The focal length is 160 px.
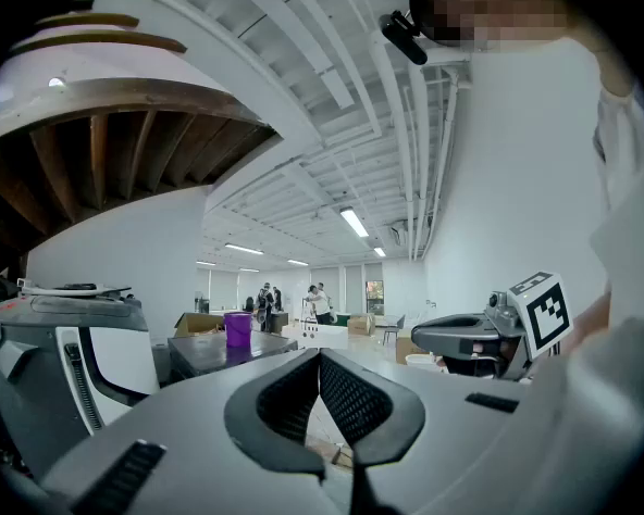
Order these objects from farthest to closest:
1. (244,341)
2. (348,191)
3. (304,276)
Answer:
(304,276) → (348,191) → (244,341)

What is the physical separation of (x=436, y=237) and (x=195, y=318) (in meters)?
3.997

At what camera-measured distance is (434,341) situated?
6.39 inches

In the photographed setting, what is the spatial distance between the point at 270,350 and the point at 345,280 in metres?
5.148

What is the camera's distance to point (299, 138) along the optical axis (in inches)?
47.96

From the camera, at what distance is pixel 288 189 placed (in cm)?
232.6

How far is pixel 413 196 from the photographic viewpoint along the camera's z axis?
204.3 cm

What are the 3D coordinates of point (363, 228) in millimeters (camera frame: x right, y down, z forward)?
(763, -529, 2928)

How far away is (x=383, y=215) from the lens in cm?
322.2

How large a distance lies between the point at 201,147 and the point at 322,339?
3.755 meters

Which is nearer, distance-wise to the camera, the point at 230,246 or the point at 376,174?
the point at 376,174

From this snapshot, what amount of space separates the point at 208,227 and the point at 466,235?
4606 mm

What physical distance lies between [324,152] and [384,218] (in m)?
2.427

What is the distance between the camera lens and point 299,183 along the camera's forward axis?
73.26 inches

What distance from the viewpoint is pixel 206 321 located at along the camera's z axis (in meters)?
1.270

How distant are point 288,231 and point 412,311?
446.6 centimetres

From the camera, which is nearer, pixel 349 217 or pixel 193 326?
pixel 193 326

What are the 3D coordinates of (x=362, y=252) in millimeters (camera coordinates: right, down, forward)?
(1364, -168, 5395)

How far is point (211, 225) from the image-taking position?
3.218 m

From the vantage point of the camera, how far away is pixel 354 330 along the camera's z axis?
518.5 centimetres

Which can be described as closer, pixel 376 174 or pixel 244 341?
pixel 244 341

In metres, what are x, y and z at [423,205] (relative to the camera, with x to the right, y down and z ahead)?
(1.369, -0.706, 1.976)

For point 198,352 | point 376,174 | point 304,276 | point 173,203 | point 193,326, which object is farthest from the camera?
point 304,276
